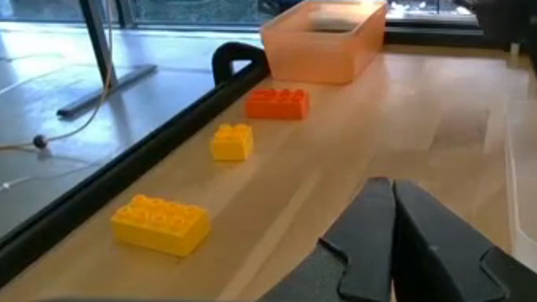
<question>Look at the yellow block at (158, 225). Is the orange block at (270, 103) closer to the camera than that, or farther?</question>
<answer>farther</answer>
<question>Please say whether the yellow block at (158, 225) is narrow enough for gripper fingers that open to 0.02 metres. True or false?</question>
<answer>false</answer>
<question>If the orange block at (270, 103) were picked up and set down at the yellow block at (158, 225), which way would it have moved across the image: left or right?</question>
<answer>left</answer>
<question>Up or down in the image: which way must the orange block at (270, 103) move to reach the yellow block at (158, 225)?</question>
<answer>down</answer>
